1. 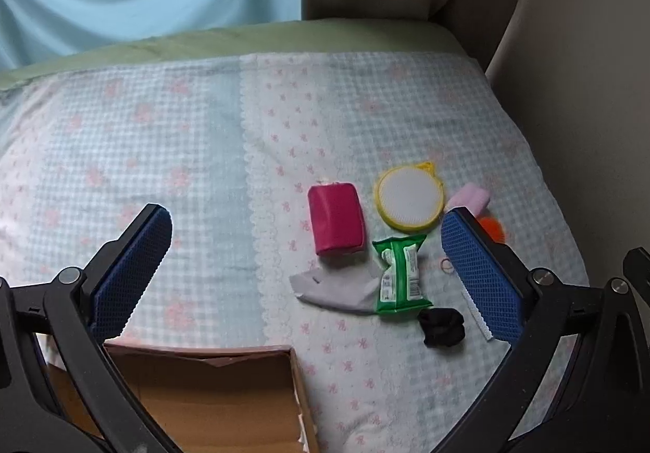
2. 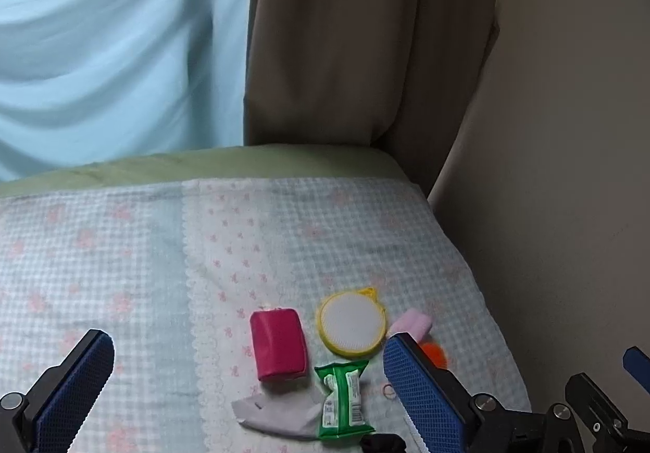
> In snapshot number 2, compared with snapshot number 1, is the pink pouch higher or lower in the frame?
lower
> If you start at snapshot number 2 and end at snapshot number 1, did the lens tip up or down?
down
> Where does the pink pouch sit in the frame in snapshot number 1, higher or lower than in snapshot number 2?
higher
